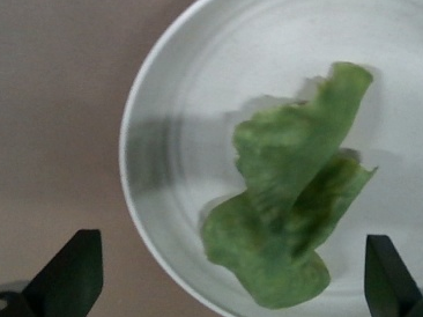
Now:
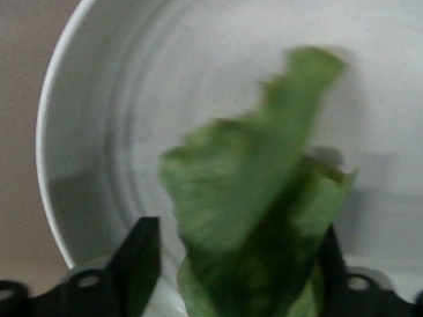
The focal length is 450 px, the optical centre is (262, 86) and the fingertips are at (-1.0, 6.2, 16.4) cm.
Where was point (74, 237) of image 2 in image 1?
[135, 178]
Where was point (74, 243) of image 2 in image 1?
[134, 182]
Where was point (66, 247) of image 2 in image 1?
[127, 182]
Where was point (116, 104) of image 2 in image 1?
[177, 92]
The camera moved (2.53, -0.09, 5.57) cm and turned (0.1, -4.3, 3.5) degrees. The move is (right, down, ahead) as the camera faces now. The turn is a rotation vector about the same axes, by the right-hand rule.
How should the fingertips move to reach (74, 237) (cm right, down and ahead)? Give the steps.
Match in image 1: (135, 178)
Lens distortion: small
Without the rotation = (135, 178) rotated by (-0.1, 4.3, -3.5) degrees = (176, 184)
Disparity in x = 176 - 74 = 102 px
Pixels from centre = 176 - 262 = -86 px
Depth = (focal length × move right - pixels from centre × move ahead) / disparity = (450 × 2.53 - (-86) × 5.57) / 102 = (1138.5 - (-479.02)) / 102 = 1617.52 / 102 = 15.9 cm
Right of the camera = (x - centre x) × depth / focal length = (74 - 262) × 15.9 / 450 = -6.6 cm
Down from the camera = (y - centre y) × depth / focal length = (237 - 86) × 15.9 / 450 = 5.3 cm
Offset = (right, down, depth) - fingertips = (-6.6, 5.3, 15.9) - (-1.0, 6.2, 16.4) = (-5.6, -0.9, -0.5) cm
Is that point where the fingertips would close? no
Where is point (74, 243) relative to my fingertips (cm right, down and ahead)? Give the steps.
Match in image 1: (134, 182)
Lens distortion: small
Without the rotation = (134, 182) rotated by (-0.1, 4.3, -3.5) degrees = (176, 188)
Disparity in x = 176 - 74 = 102 px
Pixels from centre = 176 - 262 = -86 px
Depth = (focal length × move right - pixels from centre × move ahead) / disparity = (450 × 2.53 - (-86) × 5.57) / 102 = (1138.5 - (-479.02)) / 102 = 1617.52 / 102 = 15.9 cm
Right of the camera = (x - centre x) × depth / focal length = (74 - 262) × 15.9 / 450 = -6.6 cm
Down from the camera = (y - centre y) × depth / focal length = (243 - 86) × 15.9 / 450 = 5.5 cm
Offset = (right, down, depth) - fingertips = (-6.6, 5.5, 15.9) - (-1.0, 6.2, 16.4) = (-5.6, -0.7, -0.5) cm
Is that point where the fingertips would close? no
